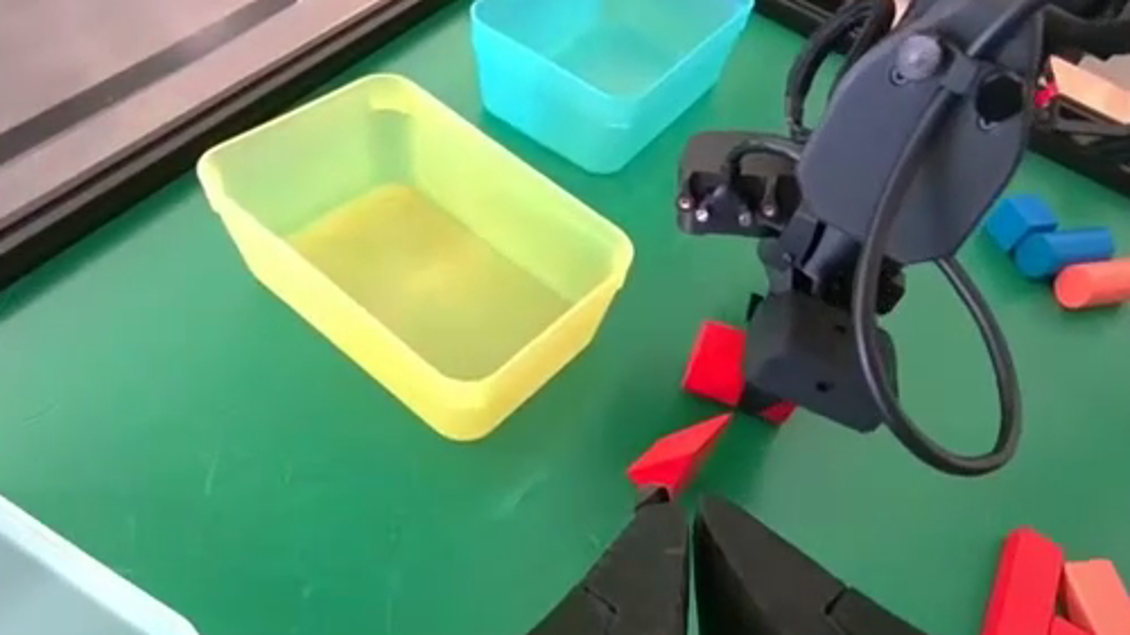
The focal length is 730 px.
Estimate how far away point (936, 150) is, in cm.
22.0
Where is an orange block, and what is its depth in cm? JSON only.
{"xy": [1099, 602], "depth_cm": 35.6}
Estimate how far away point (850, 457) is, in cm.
40.0
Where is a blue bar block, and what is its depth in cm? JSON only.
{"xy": [1022, 218], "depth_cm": 50.5}
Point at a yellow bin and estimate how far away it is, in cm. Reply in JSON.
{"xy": [416, 240], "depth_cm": 42.2}
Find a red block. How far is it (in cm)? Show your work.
Pixel: (1029, 577)
Opposite edges: (993, 594), (1054, 609)
Apparent size = sqrt((1054 - 993)^2 + (609 - 594)^2) = 63 px
Physical size ≈ 2.9 cm
Depth = focal length * physical size / apparent size = 730 * 2.9 / 63 = 33.6 cm
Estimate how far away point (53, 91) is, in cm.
159.7
